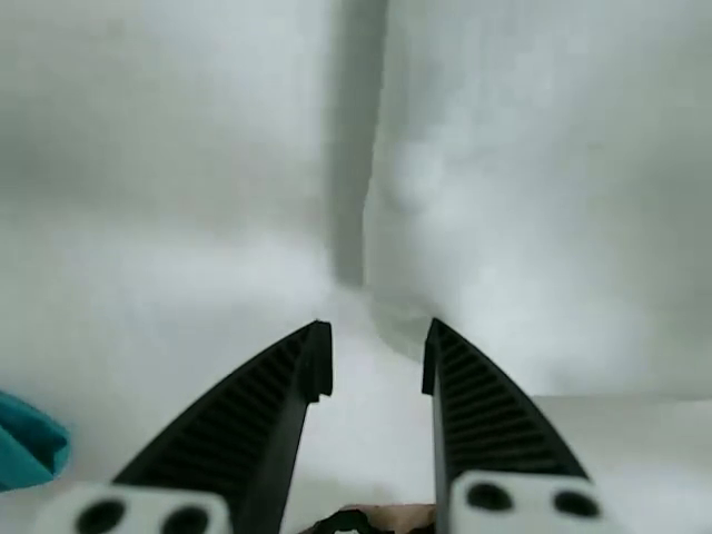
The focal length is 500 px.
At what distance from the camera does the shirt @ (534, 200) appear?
5.6 in
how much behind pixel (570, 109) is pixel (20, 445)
1.9 in
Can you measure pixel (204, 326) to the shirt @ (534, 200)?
4.3 in
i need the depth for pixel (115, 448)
7.8 in
